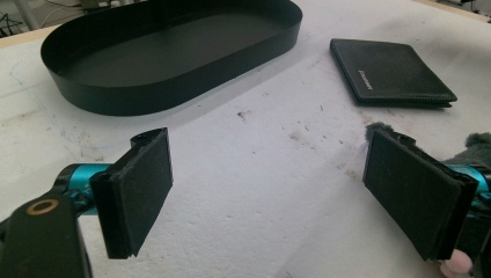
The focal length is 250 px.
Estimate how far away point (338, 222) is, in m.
0.157
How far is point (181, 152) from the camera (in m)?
0.187
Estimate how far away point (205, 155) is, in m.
0.186
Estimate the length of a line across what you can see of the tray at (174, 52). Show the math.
True span ~ 25.6 cm
Edges: (52, 77), (299, 26)
Span in the image = sqrt((299 - 52)**2 + (77 - 26)**2) = 252 px
